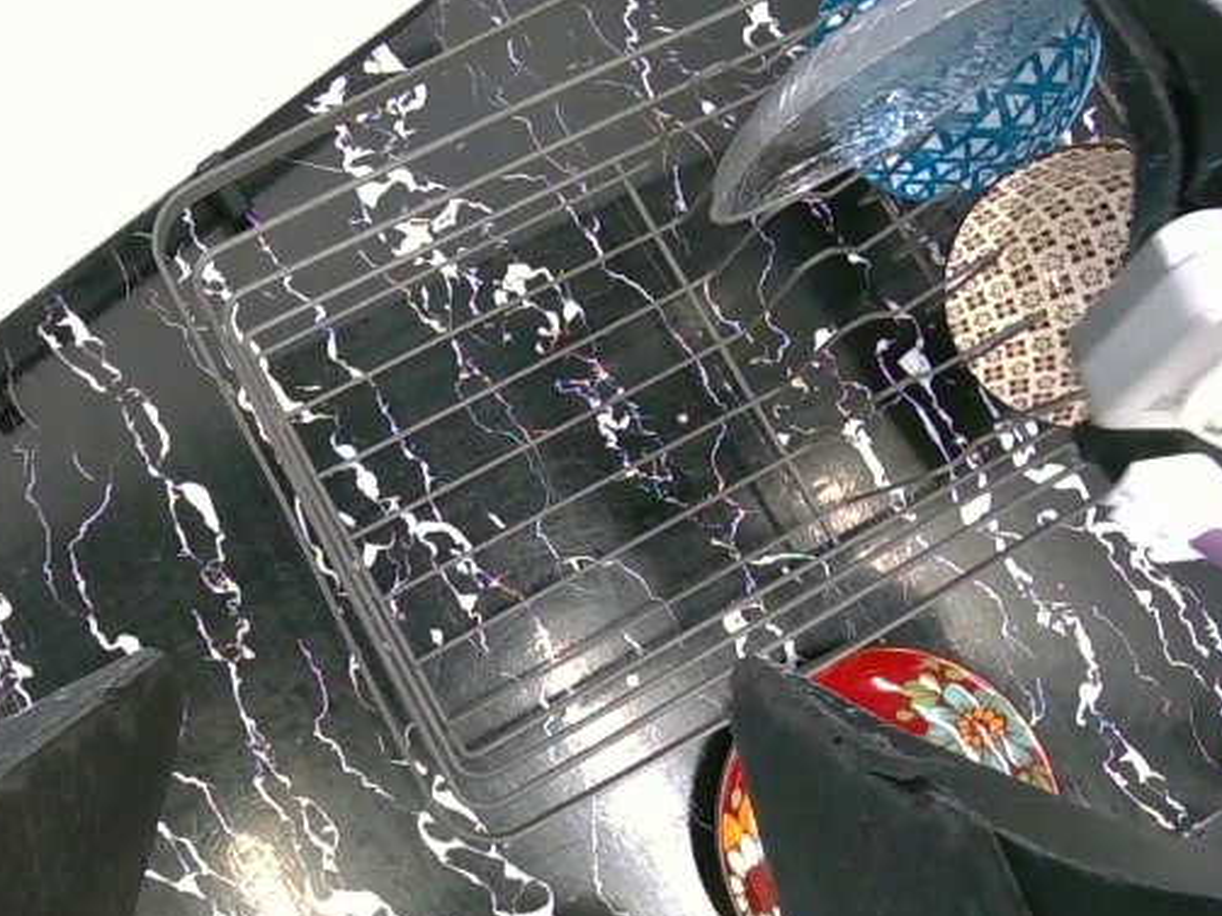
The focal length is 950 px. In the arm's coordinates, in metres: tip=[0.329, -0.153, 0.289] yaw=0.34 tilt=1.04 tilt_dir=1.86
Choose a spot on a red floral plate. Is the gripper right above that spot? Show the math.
Red floral plate: at (924, 693)
Where the gripper would land: (418, 700)
Gap right in the picture ≈ 0.229 m
Gap up in the picture ≈ 0.005 m
Picture right, in the arm's axes = (cos(yaw), sin(yaw)) = (cos(0.34), sin(0.34)) = (0.943, 0.333)
Picture up, in the arm's axes = (-sin(yaw), cos(yaw)) = (-0.333, 0.943)
Move = gap right * picture right + gap up * picture up = 0.229 * (0.943, 0.333) + 0.005 * (-0.333, 0.943) = (0.214, 0.081) m
Goal = tip + move = (0.329, -0.153) + (0.214, 0.081) = (0.543, -0.072) m
Length of the move = sqrt(0.214^2 + 0.081^2) = 0.229 m
Lined up (within 0.02 m)? 0.229 >= 0.02, so no
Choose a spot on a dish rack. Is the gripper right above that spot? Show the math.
Dish rack: at (601, 445)
Where the gripper would land: (418, 700)
Gap right in the picture ≈ 0.083 m
Gap up in the picture ≈ 0.119 m
Picture right, in the arm's axes = (cos(yaw), sin(yaw)) = (cos(0.34), sin(0.34)) = (0.943, 0.333)
Picture up, in the arm's axes = (-sin(yaw), cos(yaw)) = (-0.333, 0.943)
Move = gap right * picture right + gap up * picture up = 0.083 * (0.943, 0.333) + 0.119 * (-0.333, 0.943) = (0.039, 0.140) m
Goal = tip + move = (0.329, -0.153) + (0.039, 0.140) = (0.368, -0.013) m
Length of the move = sqrt(0.039^2 + 0.140^2) = 0.145 m
Lined up (within 0.02 m)? 0.145 >= 0.02, so no
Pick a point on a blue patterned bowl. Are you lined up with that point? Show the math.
Blue patterned bowl: at (1016, 117)
Where the gripper would land: (418, 700)
Gap right in the picture ≈ 0.240 m
Gap up in the picture ≈ 0.237 m
Picture right, in the arm's axes = (cos(yaw), sin(yaw)) = (cos(0.34), sin(0.34)) = (0.943, 0.333)
Picture up, in the arm's axes = (-sin(yaw), cos(yaw)) = (-0.333, 0.943)
Move = gap right * picture right + gap up * picture up = 0.240 * (0.943, 0.333) + 0.237 * (-0.333, 0.943) = (0.147, 0.303) m
Goal = tip + move = (0.329, -0.153) + (0.147, 0.303) = (0.476, 0.150) m
Length of the move = sqrt(0.147^2 + 0.303^2) = 0.337 m
Lined up (within 0.02 m)? 0.337 >= 0.02, so no
